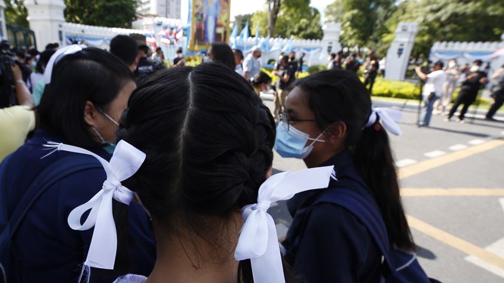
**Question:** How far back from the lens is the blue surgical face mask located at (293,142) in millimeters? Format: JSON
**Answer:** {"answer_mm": 829}

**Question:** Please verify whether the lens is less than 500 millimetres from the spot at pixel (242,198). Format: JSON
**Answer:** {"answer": true}

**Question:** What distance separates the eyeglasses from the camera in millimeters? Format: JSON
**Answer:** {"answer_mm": 804}

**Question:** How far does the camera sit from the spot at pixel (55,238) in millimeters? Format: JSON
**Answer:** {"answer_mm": 535}

